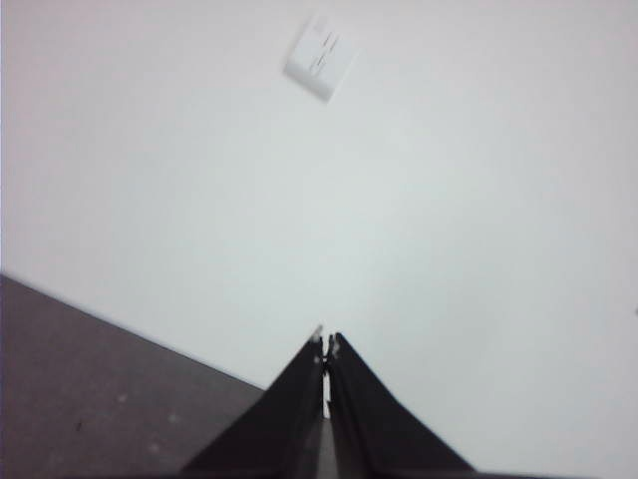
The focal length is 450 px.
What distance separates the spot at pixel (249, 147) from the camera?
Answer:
about 70.5 cm
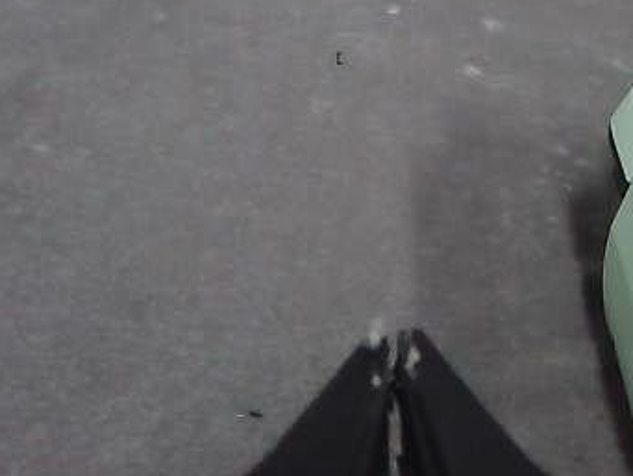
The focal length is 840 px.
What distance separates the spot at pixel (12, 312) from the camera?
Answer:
about 28.8 cm
